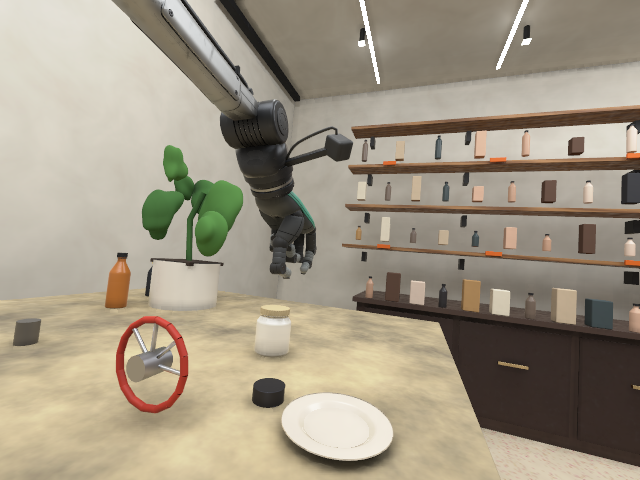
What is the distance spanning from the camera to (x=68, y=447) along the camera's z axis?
1.071 ft

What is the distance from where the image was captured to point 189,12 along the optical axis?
0.710 feet

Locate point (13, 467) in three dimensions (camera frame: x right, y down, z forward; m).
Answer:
(-0.321, 0.238, 0.292)

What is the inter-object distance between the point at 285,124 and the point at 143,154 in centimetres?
195.4

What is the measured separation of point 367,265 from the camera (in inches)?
134.85

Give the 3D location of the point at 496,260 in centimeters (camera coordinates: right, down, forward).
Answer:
(188.7, 21.9, 298.5)

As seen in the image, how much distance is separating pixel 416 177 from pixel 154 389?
2.589m

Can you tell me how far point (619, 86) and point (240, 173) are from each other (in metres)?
3.881

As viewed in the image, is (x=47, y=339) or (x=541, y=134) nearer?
(x=47, y=339)

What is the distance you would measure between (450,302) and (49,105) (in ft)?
9.891

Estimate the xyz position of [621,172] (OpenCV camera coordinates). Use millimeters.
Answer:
(2923, -654, 2707)

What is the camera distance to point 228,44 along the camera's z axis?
8.475 ft

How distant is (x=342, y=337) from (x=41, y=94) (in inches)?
71.07

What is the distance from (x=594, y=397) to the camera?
1816 mm

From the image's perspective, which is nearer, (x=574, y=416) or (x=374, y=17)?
(x=574, y=416)

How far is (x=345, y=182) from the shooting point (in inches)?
142.05

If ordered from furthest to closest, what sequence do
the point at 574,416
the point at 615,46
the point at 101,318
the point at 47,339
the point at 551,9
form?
the point at 615,46 > the point at 551,9 > the point at 574,416 > the point at 101,318 > the point at 47,339

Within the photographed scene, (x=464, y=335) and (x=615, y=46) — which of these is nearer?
(x=464, y=335)

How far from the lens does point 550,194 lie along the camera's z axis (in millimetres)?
2264

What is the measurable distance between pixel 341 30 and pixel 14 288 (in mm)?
3084

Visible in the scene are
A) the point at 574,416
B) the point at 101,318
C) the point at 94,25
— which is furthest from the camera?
the point at 574,416

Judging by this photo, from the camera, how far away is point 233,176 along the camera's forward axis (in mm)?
2767

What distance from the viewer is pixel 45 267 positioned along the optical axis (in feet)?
4.614
